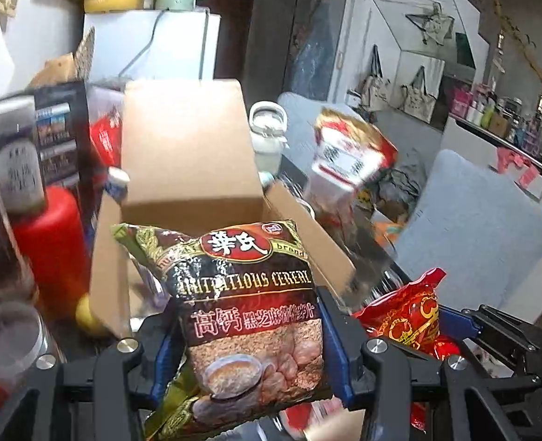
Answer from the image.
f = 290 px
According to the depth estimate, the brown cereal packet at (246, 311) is 3.3 inches from the camera.
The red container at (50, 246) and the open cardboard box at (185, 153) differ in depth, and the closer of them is the red container.
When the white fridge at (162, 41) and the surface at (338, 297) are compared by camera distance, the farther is the white fridge at (162, 41).
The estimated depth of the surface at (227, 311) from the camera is 3.2 inches.
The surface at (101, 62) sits 30.2 inches from the camera.
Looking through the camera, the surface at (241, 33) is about 127.7 inches away.
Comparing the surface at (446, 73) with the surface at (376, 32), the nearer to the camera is the surface at (376, 32).
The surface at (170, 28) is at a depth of 31.5 inches.
